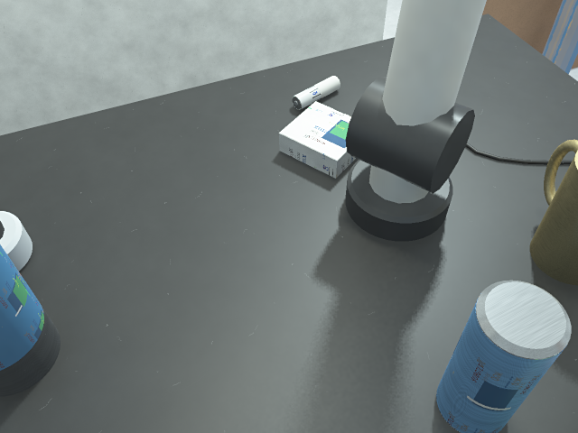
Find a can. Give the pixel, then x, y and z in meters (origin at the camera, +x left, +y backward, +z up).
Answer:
(501,355), at (-0.122, -0.315, -0.080)

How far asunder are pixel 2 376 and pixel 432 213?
388 millimetres

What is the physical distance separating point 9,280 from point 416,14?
0.35m

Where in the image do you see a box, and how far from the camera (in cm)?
[318, 139], 58.8 cm

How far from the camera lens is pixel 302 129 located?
1.967ft

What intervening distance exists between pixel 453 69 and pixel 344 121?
200 millimetres

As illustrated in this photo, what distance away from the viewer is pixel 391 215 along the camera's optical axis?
504 mm

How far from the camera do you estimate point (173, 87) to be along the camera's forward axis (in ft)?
3.40

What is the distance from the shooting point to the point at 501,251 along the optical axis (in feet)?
1.70

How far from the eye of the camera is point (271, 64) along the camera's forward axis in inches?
42.74

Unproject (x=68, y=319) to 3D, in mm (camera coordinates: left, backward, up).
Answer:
(197, -475, -92)

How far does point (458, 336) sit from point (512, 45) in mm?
474

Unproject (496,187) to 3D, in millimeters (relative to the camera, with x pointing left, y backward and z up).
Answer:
(-217, -574, 31)

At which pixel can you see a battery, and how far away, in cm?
[316,92], 66.4 cm

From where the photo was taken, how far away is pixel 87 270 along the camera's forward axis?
1.675ft

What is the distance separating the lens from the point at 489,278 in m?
0.50

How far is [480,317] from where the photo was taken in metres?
0.32
